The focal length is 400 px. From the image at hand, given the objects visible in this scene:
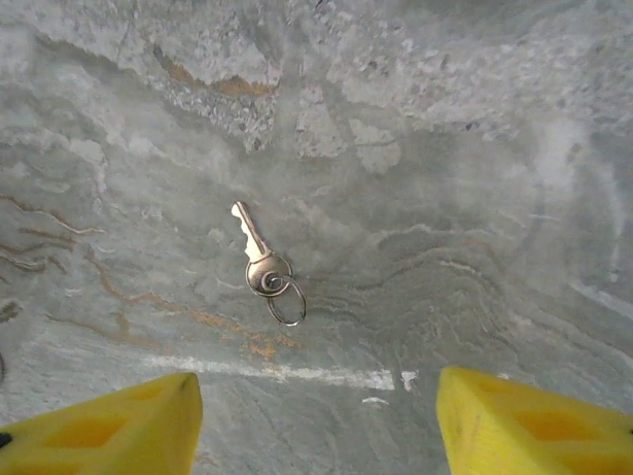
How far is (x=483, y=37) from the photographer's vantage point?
4.01 inches

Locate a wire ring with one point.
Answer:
(286,300)

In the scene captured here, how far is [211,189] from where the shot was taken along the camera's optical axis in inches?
4.82

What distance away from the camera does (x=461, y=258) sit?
0.11 metres

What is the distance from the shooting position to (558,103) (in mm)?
101

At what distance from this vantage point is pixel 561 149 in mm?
102

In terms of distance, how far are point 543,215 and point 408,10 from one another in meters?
0.07

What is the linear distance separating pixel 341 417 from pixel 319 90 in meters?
0.10

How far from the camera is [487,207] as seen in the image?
0.355 ft

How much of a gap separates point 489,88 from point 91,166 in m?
0.12

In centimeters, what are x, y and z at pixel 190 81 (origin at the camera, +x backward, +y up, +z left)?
(-11.8, 4.6, 3.7)

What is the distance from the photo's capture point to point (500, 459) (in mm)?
64

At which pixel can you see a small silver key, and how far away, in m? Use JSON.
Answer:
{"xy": [254, 255], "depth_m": 0.123}

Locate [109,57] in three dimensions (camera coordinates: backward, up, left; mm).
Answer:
(-122, 55, 64)

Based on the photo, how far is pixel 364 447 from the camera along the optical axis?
126 millimetres

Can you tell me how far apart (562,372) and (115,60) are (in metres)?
0.16

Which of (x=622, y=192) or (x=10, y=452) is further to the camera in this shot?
(x=622, y=192)

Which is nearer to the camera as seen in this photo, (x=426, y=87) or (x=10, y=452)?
(x=10, y=452)
